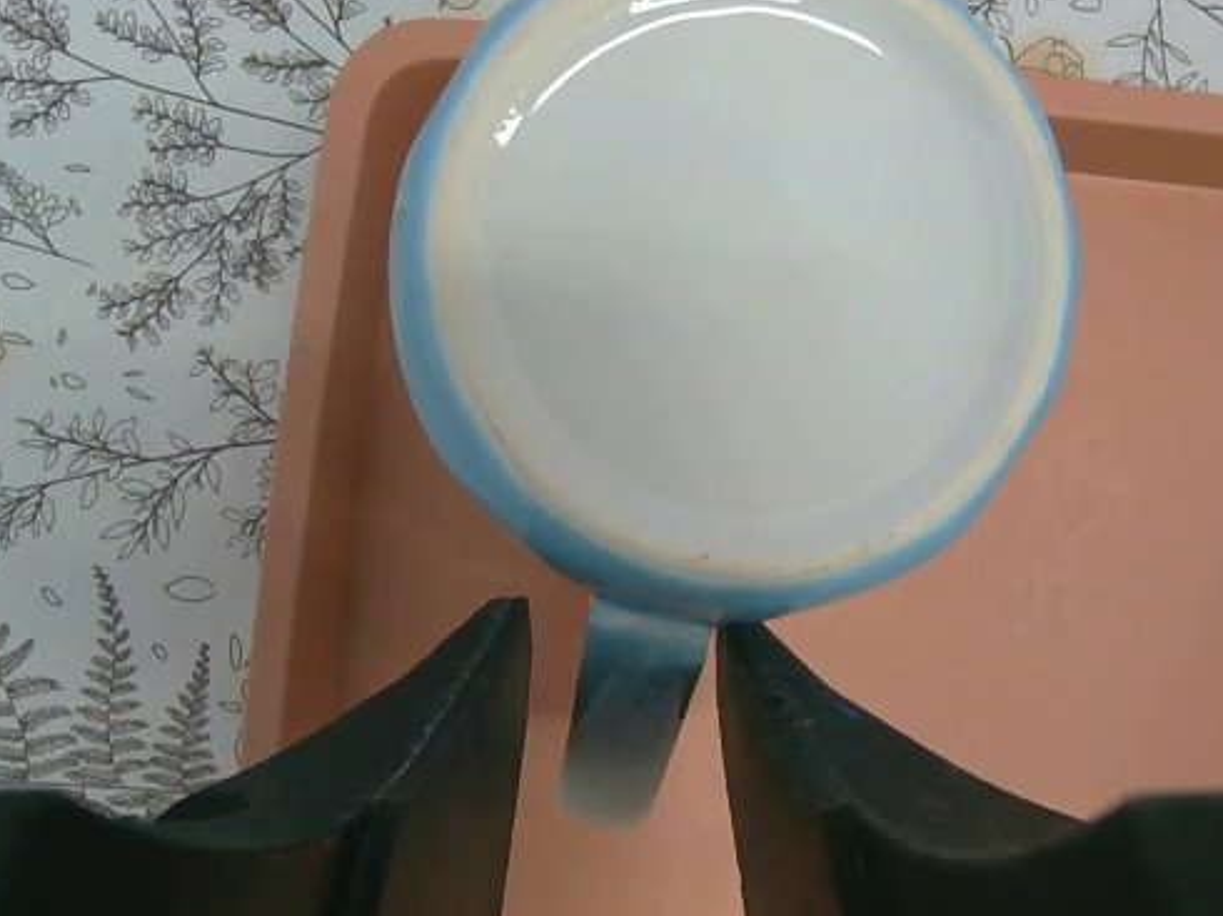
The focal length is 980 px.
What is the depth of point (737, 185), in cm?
11.1
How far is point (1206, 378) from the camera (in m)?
0.206
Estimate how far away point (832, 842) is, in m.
0.068
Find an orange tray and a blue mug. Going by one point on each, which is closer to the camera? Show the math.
Orange tray: at (1211, 527), depth ≈ 20.8 cm
Blue mug: at (730, 250), depth ≈ 11.2 cm
Comparison: 11.2 < 20.8
Closer: blue mug
